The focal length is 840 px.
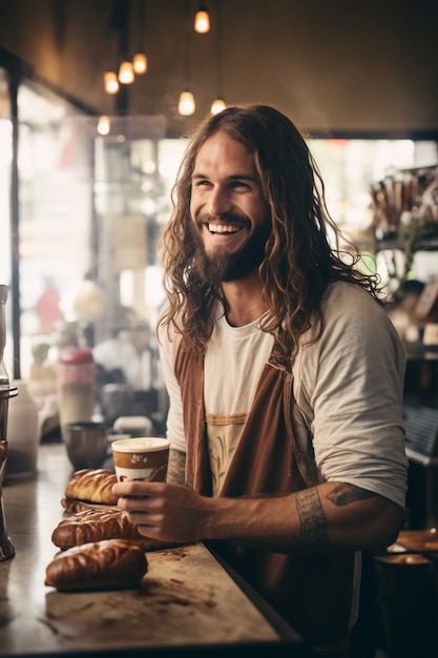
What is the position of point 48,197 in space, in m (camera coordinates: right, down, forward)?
(-1.08, -0.84, 5.34)

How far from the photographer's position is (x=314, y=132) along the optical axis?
6340mm

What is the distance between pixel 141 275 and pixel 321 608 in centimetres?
388

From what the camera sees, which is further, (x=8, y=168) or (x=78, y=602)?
(x=8, y=168)

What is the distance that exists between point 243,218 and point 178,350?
15.5 inches

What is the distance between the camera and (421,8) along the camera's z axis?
6453 mm

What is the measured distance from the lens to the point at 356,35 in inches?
252

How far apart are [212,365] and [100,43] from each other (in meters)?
4.60

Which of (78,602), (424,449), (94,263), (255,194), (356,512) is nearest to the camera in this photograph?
(78,602)

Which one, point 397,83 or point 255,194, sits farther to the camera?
point 397,83

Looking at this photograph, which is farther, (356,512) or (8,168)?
(8,168)

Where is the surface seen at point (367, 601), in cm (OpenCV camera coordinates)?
(57, 105, 323)

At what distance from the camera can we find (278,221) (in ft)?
6.47

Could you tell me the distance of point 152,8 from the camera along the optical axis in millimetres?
6188

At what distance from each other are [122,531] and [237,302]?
67 centimetres

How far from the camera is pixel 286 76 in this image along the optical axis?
6.33m

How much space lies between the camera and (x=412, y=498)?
4277 mm

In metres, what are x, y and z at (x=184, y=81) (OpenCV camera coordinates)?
(-0.26, -1.84, 6.24)

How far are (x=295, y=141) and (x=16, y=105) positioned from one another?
2685 mm

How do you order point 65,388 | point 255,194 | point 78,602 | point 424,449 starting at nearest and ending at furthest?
point 78,602, point 255,194, point 65,388, point 424,449

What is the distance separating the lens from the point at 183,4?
6.20 meters

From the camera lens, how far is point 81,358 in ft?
10.6

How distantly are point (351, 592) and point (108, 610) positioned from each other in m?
0.72
